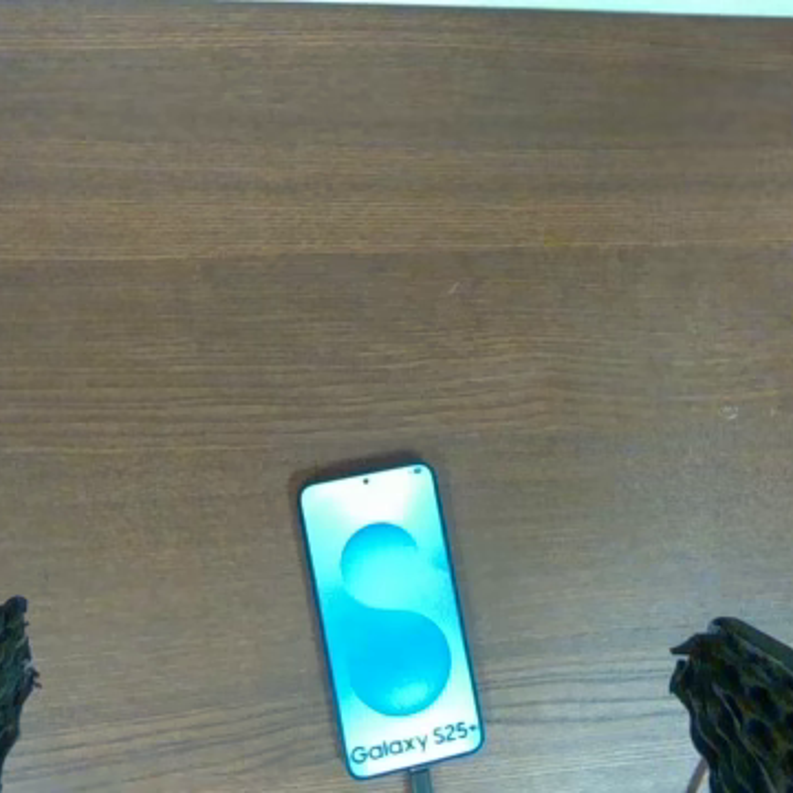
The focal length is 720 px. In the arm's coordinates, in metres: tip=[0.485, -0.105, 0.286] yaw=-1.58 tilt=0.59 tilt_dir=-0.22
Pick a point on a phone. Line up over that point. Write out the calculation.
Phone: at (371, 509)
Where the gripper would land: (290, 522)
Gap right in the image ≈ 0.042 m
Gap up in the image ≈ 0.006 m
Image right, in the arm's axes = (cos(yaw), sin(yaw)) = (cos(-1.58), sin(-1.58)) = (-0.009, -1.000)
Image up, in the arm's axes = (-sin(yaw), cos(yaw)) = (1.000, -0.009)
Move = gap right × image right + gap up × image up = 0.042 × (-0.009, -1.000) + 0.006 × (1.000, -0.009) = (0.006, -0.042) m
Target = tip + move = (0.485, -0.105) + (0.006, -0.042) = (0.491, -0.147) m
Length of the move = √(0.006² + (-0.042)²) = 0.042 m
Lined up already (within 0.02 m)? 0.042 ≥ 0.02, so no
